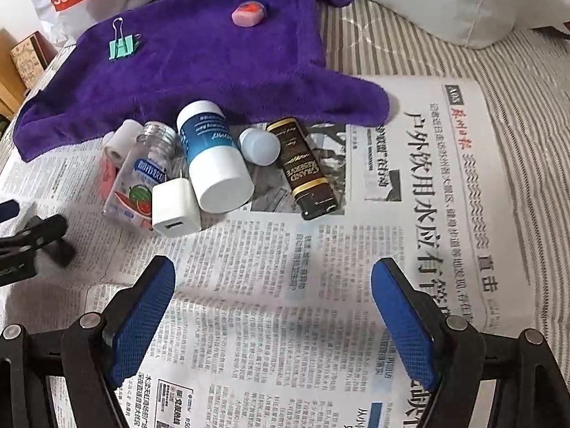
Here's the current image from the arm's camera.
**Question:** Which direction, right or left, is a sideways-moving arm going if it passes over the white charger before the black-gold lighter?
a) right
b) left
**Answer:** a) right

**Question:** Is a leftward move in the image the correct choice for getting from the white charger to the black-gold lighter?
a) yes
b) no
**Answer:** b) no

